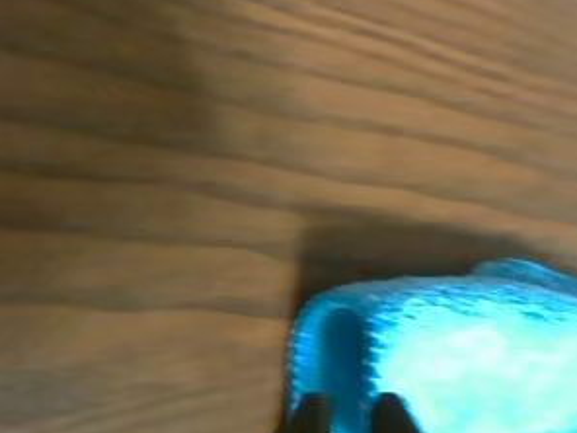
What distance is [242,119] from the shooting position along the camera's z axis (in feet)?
0.502

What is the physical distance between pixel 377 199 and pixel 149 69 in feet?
0.246

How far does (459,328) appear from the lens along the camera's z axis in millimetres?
164

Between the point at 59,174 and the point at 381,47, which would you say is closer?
the point at 59,174

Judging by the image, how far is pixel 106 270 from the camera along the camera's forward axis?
135 millimetres

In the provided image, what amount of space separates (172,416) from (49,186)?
5.8 centimetres

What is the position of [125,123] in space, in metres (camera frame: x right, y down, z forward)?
(-0.034, -0.019, 0.136)

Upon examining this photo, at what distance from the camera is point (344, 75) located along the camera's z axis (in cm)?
17.2

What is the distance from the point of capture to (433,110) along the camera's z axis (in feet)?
0.638

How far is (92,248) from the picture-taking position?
13.3 cm

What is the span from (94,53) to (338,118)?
66 mm

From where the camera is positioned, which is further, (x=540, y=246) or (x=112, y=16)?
(x=540, y=246)

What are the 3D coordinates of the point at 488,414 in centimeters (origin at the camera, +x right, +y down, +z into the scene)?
(5.8, 5.8, 18.1)

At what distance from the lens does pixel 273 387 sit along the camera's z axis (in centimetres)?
16.2

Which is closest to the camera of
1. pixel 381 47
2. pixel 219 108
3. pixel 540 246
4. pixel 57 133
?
pixel 57 133

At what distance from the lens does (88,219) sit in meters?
0.132

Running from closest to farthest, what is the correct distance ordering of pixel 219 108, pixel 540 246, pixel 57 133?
pixel 57 133 → pixel 219 108 → pixel 540 246

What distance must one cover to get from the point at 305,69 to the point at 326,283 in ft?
0.187

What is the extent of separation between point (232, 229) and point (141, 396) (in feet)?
0.138

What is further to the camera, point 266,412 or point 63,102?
point 266,412

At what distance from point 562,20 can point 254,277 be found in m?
0.170

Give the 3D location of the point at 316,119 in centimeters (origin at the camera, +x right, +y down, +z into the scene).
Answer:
(0.8, -2.5, 16.7)

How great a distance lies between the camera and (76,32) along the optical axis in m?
0.129
